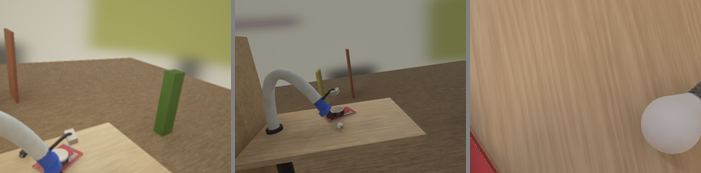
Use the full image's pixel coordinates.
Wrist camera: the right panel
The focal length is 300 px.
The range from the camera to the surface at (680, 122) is 14.4 cm.
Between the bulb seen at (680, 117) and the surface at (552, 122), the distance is 6.8 cm.
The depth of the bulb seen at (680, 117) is 14.5 cm.
